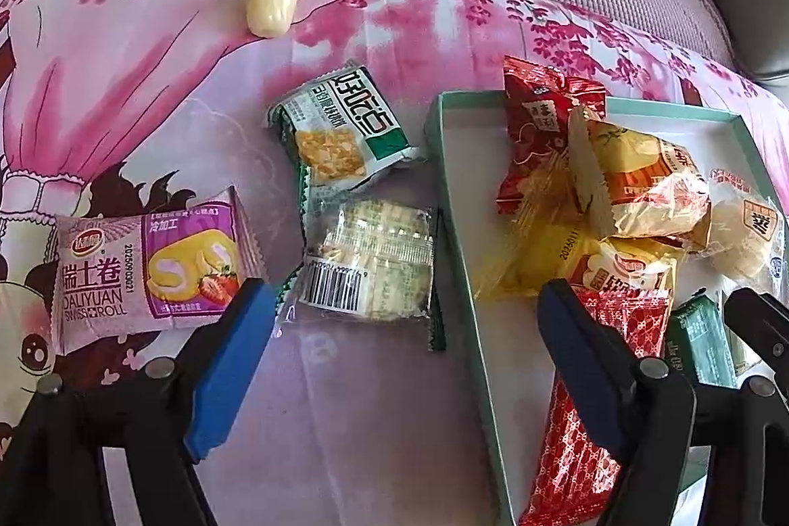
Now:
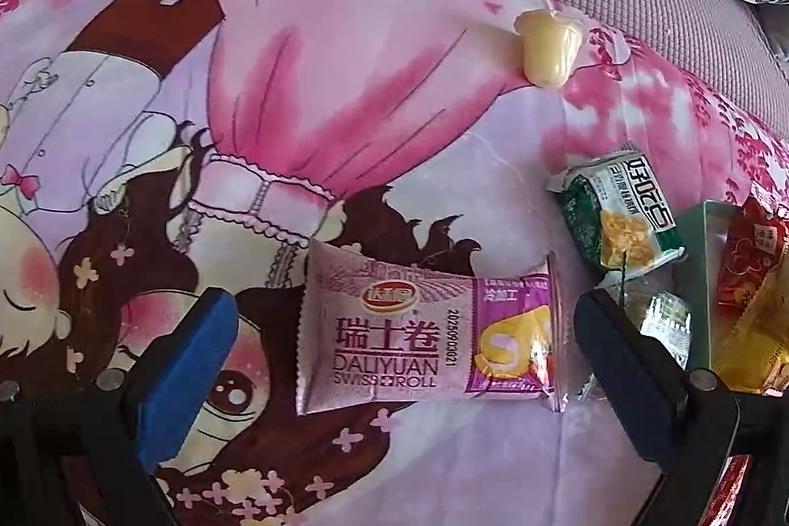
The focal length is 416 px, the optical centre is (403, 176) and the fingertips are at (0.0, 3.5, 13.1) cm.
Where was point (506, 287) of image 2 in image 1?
[168, 217]
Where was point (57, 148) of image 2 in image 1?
out of view
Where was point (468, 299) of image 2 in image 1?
[138, 234]
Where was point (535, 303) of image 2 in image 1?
[199, 229]
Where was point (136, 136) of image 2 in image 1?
out of view
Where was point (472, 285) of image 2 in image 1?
[141, 221]
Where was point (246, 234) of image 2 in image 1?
[31, 227]
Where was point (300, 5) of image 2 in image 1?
[68, 37]
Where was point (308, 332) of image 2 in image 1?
[54, 286]
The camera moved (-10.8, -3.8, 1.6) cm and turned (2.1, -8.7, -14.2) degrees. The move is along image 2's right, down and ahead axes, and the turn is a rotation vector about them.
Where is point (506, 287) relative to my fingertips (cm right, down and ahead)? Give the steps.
In image 1: (168, 217)
Lens distortion: too large to triangulate
Depth ≈ 14.0 cm
Right of the camera ≈ 3.6 cm
Down from the camera ≈ 3.9 cm
Offset = (right, down, depth) − fingertips = (3.6, 3.9, 14.0) − (0.0, 3.5, 13.1) = (3.6, 0.4, 0.9) cm
Is that point where the fingertips would close? maybe
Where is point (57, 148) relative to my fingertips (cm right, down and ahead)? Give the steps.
In image 1: out of view, so can't triangulate
Depth ≈ 14.9 cm
Right of the camera ≈ -16.7 cm
Down from the camera ≈ -1.4 cm
Offset = (right, down, depth) − fingertips = (-16.7, -1.4, 14.9) − (0.0, 3.5, 13.1) = (-16.7, -4.9, 1.8) cm
Is that point where the fingertips would close? no
